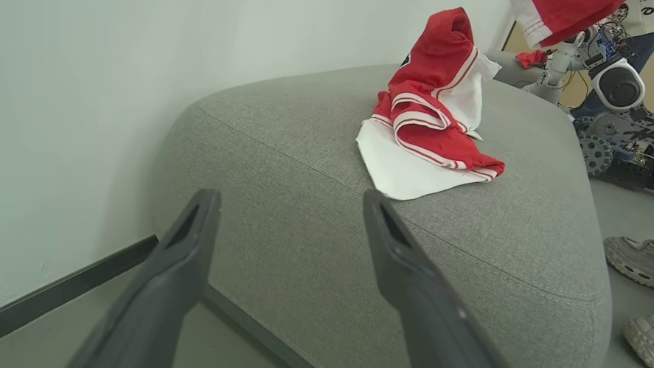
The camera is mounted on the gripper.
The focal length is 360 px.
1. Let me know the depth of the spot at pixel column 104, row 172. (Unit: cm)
46.2 centimetres
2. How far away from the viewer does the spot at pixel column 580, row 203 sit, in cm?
45.6 centimetres
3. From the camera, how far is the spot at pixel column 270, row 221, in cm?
40.0 centimetres
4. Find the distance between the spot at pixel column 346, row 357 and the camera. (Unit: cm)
39.7 centimetres
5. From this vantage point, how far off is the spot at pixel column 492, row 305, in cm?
32.5 centimetres
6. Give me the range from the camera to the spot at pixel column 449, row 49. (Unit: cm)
45.7 centimetres
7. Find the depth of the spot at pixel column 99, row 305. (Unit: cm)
50.2 centimetres
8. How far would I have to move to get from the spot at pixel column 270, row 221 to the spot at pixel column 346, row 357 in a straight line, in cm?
17.4 centimetres
